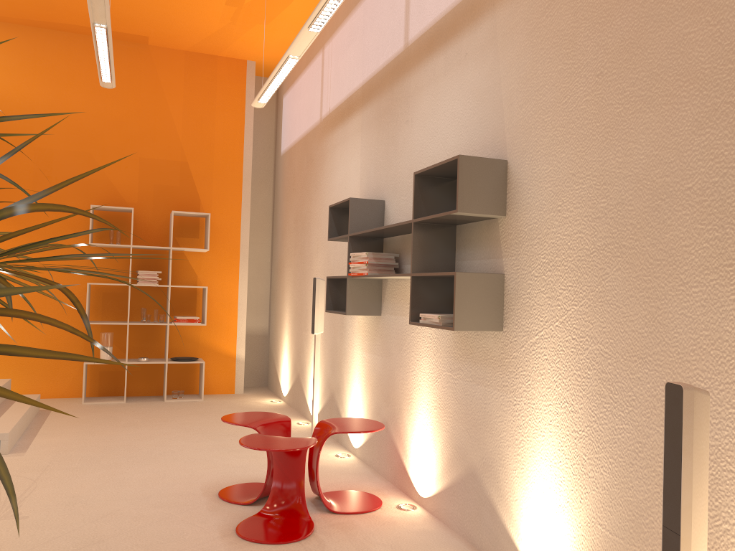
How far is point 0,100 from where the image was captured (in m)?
6.49

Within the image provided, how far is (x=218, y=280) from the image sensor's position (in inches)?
285

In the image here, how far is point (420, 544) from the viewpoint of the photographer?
3.09m

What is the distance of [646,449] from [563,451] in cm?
44

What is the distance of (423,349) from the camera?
146 inches

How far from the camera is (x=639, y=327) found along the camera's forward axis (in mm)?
2141

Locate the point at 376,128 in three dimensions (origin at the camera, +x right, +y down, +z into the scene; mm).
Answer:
(64, -1052, 4560)

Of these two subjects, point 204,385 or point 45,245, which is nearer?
point 45,245

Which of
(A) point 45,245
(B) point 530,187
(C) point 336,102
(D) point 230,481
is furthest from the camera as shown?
(C) point 336,102

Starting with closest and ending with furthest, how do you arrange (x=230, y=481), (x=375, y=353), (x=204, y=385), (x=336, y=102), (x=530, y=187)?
(x=530, y=187), (x=230, y=481), (x=375, y=353), (x=336, y=102), (x=204, y=385)

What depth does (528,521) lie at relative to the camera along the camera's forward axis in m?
2.68

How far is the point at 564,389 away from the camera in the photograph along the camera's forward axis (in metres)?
2.49

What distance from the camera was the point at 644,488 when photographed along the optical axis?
209cm

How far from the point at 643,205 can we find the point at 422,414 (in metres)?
1.95

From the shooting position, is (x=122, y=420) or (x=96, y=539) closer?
(x=96, y=539)

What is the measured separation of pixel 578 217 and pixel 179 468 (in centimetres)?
312

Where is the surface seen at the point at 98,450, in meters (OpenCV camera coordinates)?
(-1.95, 1.27, 4.62)

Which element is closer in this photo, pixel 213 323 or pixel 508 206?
pixel 508 206

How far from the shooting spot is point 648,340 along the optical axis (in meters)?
2.10

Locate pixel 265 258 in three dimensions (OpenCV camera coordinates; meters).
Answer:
(-1.26, -0.21, 7.92)

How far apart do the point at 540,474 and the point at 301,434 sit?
3.05 meters

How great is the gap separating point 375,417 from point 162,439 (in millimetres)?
1821

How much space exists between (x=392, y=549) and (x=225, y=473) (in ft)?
5.10
